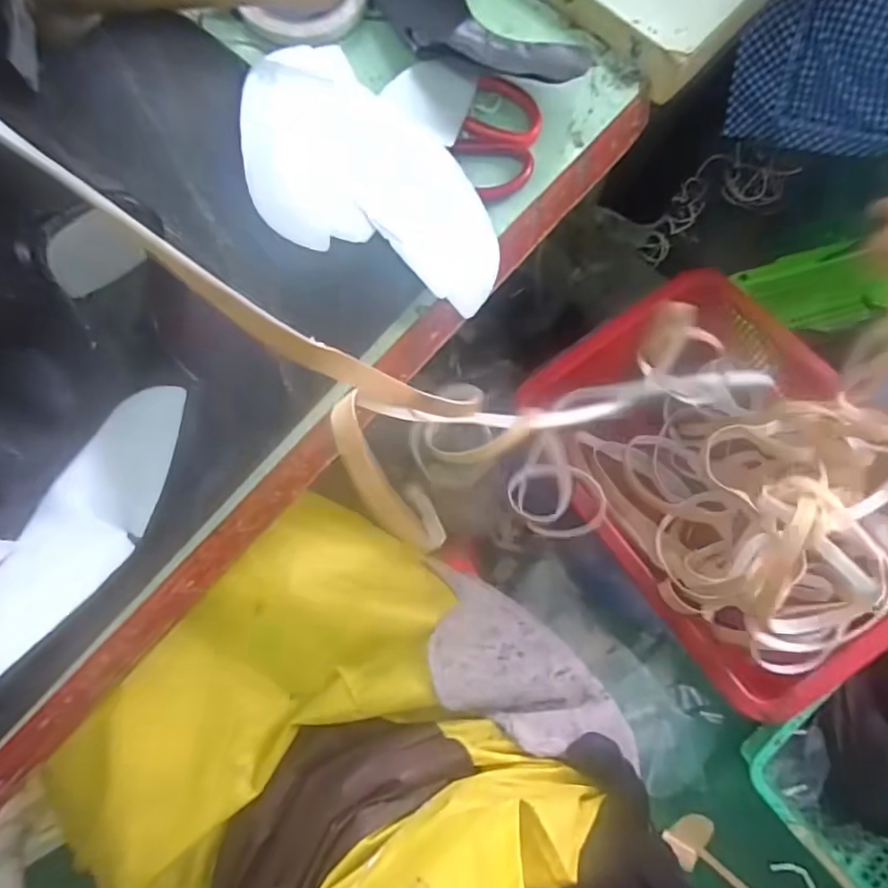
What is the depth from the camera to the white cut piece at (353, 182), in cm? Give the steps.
Opposite edges: (244, 81), (485, 301)
True span parallel to the image plane ≈ 21.8 cm
Apparent span = √((485 - 244)² + (301 - 81)²) = 326 px
Focal length ≈ 540 px
Distance = focal length × true span / apparent span = 540 × 21.8 / 326 = 36.1 cm
